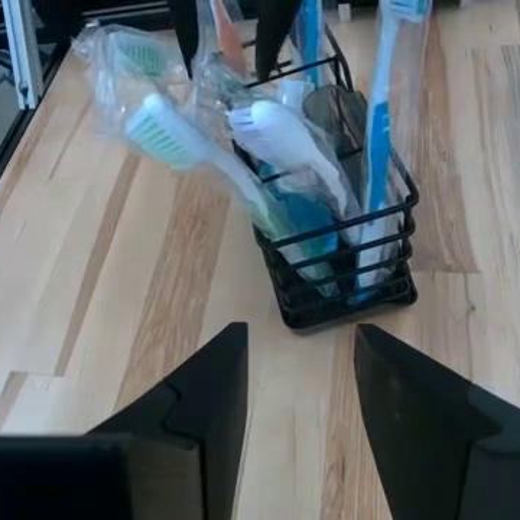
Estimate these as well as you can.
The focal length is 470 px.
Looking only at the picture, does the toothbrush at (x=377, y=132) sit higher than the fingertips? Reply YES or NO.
YES

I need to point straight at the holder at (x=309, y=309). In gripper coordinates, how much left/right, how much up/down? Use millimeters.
20 millimeters to the right, then 69 millimeters down

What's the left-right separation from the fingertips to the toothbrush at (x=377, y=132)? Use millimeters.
42 millimeters to the right

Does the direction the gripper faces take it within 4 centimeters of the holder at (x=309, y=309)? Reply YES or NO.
NO

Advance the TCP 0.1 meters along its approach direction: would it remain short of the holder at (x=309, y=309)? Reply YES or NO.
YES

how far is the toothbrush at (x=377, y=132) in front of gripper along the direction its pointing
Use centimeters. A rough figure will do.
12 centimeters

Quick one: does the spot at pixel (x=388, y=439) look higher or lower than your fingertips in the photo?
lower

